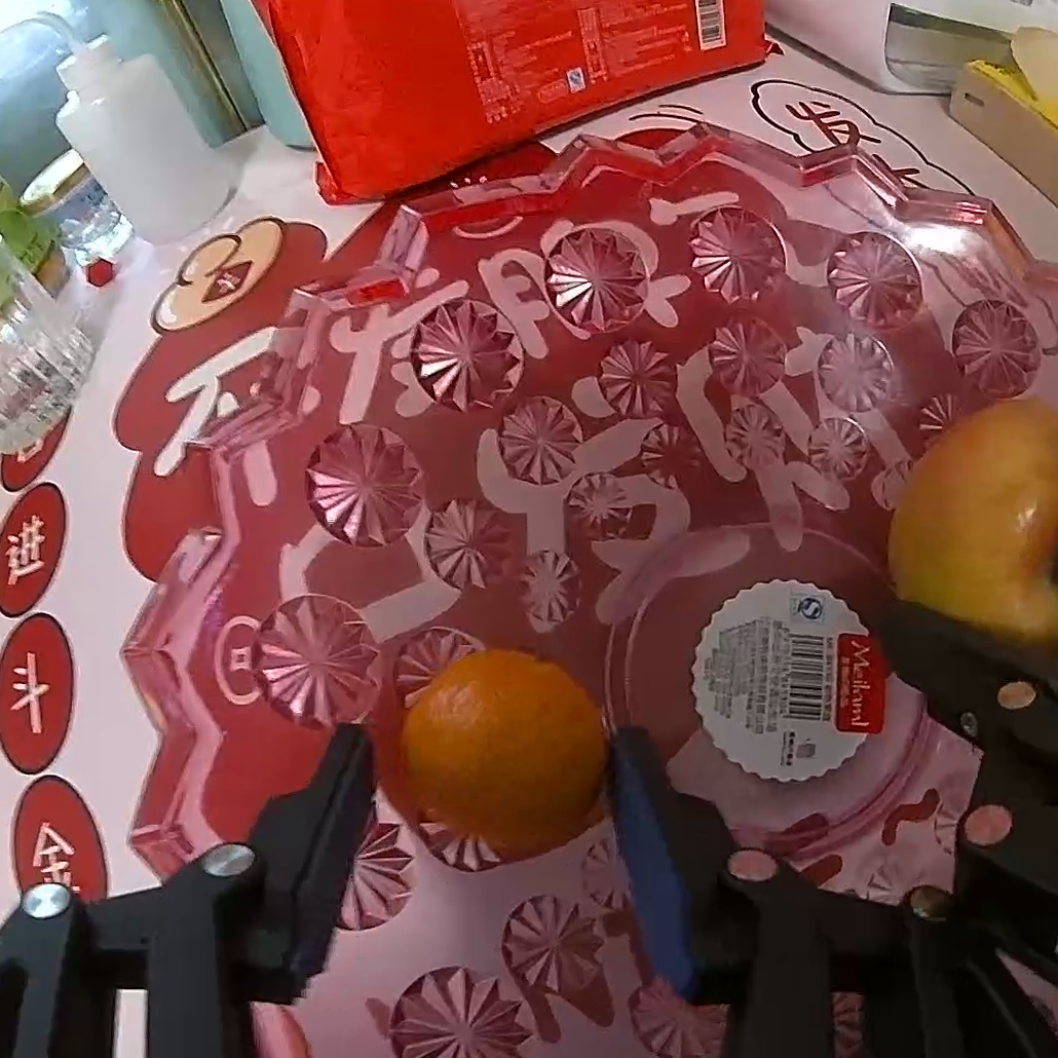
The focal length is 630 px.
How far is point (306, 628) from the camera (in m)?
0.133
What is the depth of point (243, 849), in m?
0.078
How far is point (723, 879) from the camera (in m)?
0.071
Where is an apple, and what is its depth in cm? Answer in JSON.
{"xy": [1019, 525], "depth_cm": 8.5}
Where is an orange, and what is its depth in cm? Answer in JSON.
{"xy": [505, 739], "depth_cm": 9.5}
